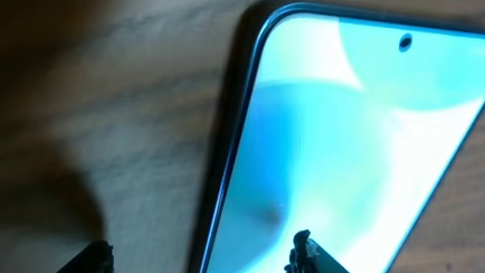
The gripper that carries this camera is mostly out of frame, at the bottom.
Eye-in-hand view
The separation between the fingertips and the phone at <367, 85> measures 63 mm.
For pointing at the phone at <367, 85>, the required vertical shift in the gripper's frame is up.
